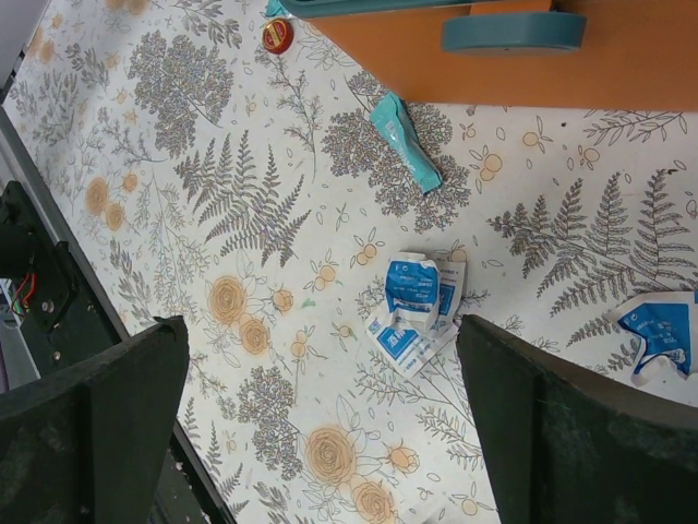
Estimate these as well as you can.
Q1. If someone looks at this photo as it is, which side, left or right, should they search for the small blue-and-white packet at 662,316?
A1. right

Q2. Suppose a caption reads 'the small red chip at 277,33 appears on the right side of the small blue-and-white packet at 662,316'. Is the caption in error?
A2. yes

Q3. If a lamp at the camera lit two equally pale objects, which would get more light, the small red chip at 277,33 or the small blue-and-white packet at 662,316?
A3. the small blue-and-white packet

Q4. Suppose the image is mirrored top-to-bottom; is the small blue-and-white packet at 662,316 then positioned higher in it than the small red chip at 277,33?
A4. yes

